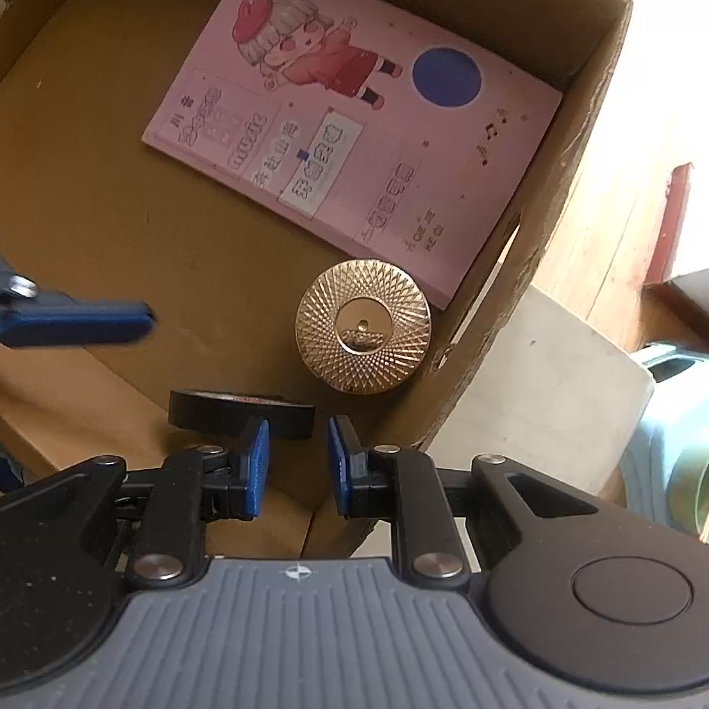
What's the minimum gripper opening that fits around the gold-lidded jar seen at (x=365, y=316)? Answer: 5.9 cm
Which is nearer to the camera, would you say: the pink notebook seen at (x=343, y=111) or the gold-lidded jar seen at (x=365, y=316)? Answer: the gold-lidded jar
Which of the black tape roll seen at (x=211, y=412) and the cardboard box seen at (x=26, y=146) is at the front, depth-wise? Answer: the black tape roll
